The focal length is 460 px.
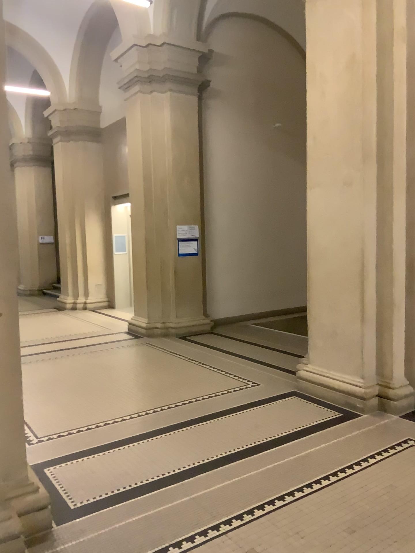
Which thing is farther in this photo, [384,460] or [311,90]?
[311,90]

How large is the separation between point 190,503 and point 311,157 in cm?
323

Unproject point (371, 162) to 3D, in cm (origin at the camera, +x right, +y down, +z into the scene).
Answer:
(145, -95, 405)

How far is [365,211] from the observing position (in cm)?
411

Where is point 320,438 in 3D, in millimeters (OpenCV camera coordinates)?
(862, 1279, 3508)

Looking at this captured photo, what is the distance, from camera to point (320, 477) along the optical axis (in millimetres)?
2932

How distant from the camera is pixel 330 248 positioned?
4.34 metres

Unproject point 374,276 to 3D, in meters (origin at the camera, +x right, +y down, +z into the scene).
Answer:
(1.50, 0.05, 4.14)

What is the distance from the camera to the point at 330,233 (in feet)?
14.2

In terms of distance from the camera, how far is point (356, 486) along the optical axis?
2.83 meters

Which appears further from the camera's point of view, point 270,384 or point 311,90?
point 270,384

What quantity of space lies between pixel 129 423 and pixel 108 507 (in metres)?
1.21

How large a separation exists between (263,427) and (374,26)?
139 inches

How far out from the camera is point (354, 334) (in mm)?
4227

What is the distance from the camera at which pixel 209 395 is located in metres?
4.52

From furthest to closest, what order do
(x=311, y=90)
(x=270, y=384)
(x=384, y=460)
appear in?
(x=270, y=384) > (x=311, y=90) > (x=384, y=460)

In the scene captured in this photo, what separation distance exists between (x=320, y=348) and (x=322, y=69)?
2.66 m

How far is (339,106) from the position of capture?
13.7 ft

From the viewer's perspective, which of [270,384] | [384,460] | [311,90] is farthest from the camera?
[270,384]

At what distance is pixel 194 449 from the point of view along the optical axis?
11.1 ft

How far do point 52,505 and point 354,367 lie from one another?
2.79 metres

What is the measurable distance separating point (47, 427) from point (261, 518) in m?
2.05
